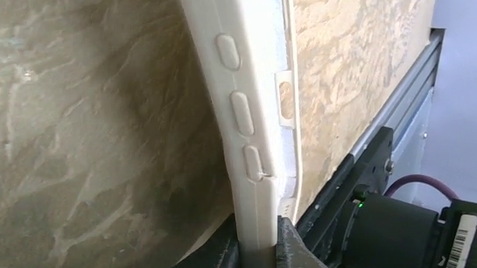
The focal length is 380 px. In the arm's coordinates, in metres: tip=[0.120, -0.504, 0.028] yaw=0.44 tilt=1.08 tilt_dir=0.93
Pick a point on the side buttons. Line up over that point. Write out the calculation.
Side buttons: at (242, 113)
Where the gripper would land: (224, 211)
Error right in the picture ~ -0.050 m (as if seen from straight overhead; perspective puts the point's pixel right of the landing spot)
Error up in the picture ~ 0.061 m
Picture right, in the arm's axes = (cos(yaw), sin(yaw)) = (cos(0.44), sin(0.44)) = (0.905, 0.426)
Picture up, in the arm's axes = (-sin(yaw), cos(yaw)) = (-0.426, 0.905)
Move = error right * picture right + error up * picture up = -0.050 * (0.905, 0.426) + 0.061 * (-0.426, 0.905) = (-0.071, 0.034) m
Target = tip + move = (0.120, -0.504) + (-0.071, 0.034) = (0.049, -0.470) m
Length of the move = sqrt((-0.071)**2 + 0.034**2) = 0.079 m
Lined up before the move (within 0.02 m)? 0.079 >= 0.02, so no
